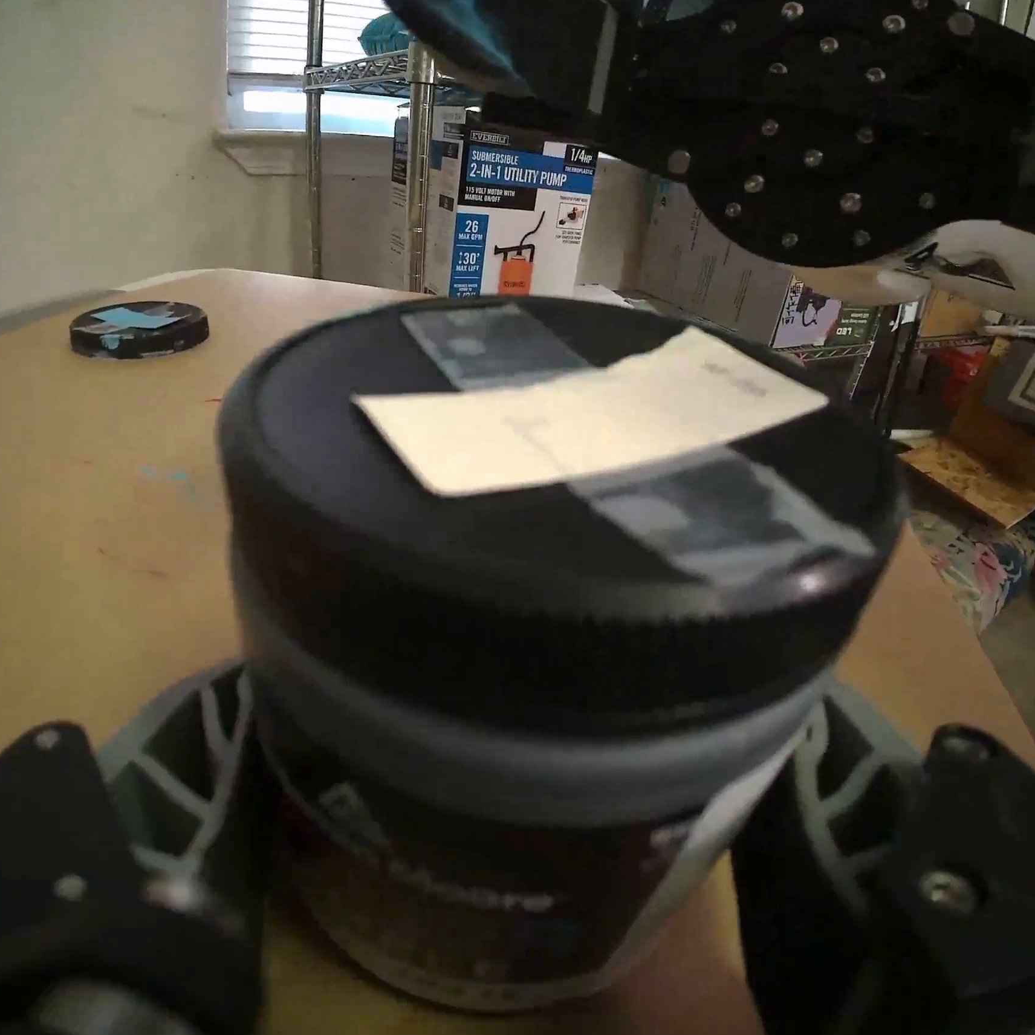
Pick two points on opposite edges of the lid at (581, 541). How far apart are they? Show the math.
True size ≈ 6.0 cm
Opposite edges: (220, 444), (857, 616)
Size in the image = √((857 - 220)² + (616 - 444)²) = 660 px
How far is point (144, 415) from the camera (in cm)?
22.1
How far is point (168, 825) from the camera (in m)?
0.065
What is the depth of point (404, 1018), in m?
0.073
